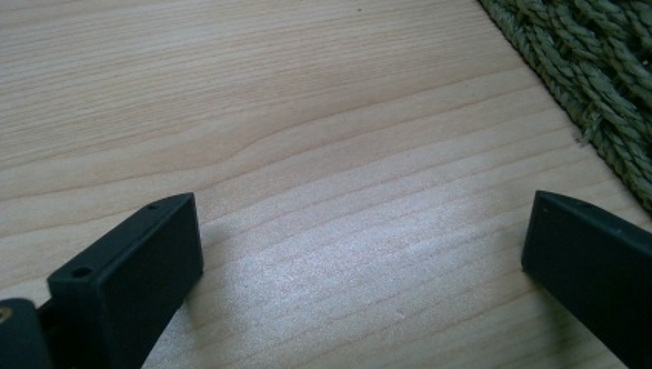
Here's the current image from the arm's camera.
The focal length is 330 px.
[INFO] depth to the point at column 33, row 295 (centimetres): 9.9
[INFO] 3D distance between the light wooden desk at column 308, row 116 and the point at column 202, row 320 (centimetres): 7.7
[INFO] the light wooden desk at column 308, row 116 depth value (centimetres): 12.5
[INFO] distance between the point at column 395, row 151 and the point at column 182, row 20 (centimetres): 11.0
[INFO] distance from the point at column 33, row 295 to the point at column 571, row 139 (centimetres): 18.5
[INFO] the point at column 571, row 139 depth (centimetres): 12.1
